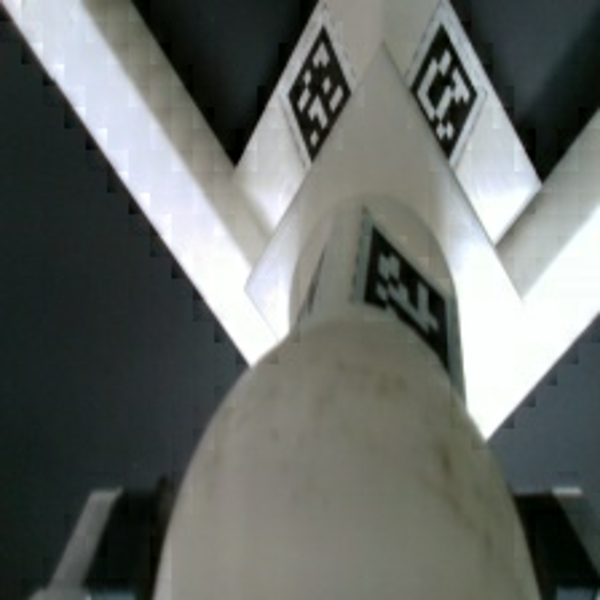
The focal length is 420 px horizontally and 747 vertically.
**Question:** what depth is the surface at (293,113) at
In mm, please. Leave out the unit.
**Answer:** 161

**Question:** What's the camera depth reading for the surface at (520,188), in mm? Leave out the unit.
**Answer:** 158

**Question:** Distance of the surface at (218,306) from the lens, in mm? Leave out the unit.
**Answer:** 167

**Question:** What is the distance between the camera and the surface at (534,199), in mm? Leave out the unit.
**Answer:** 159

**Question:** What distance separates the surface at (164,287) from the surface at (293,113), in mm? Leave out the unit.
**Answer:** 86

